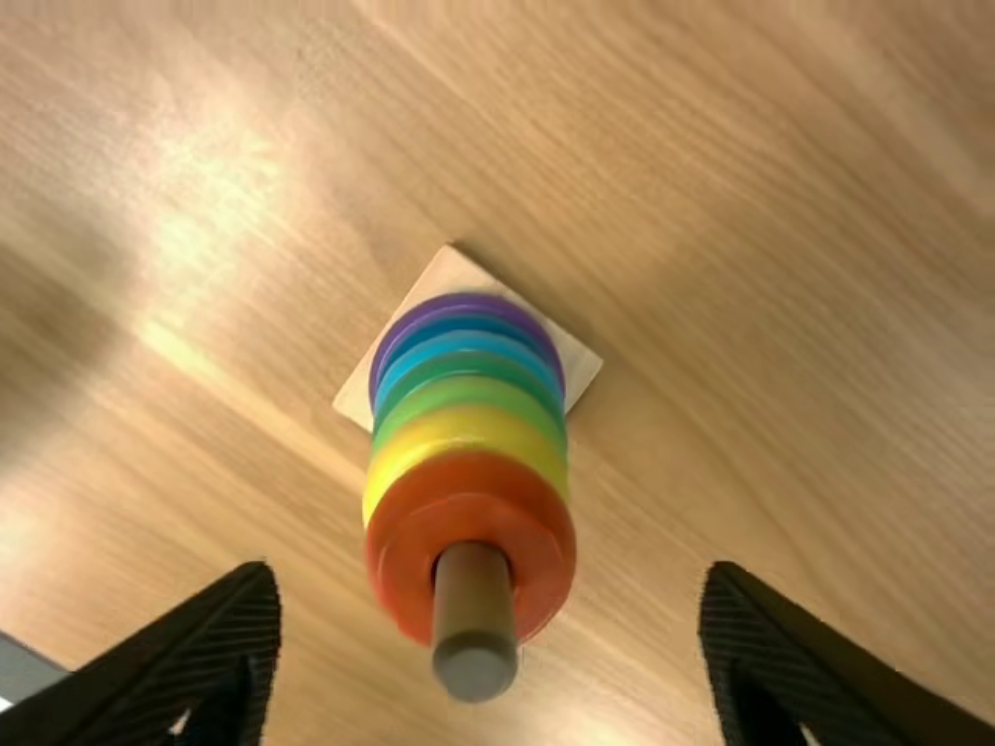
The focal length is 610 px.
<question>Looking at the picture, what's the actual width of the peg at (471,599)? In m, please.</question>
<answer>I'd say 0.013 meters.</answer>
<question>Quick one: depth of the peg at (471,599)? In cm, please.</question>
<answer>It's roughly 10.3 centimeters from the lens.</answer>
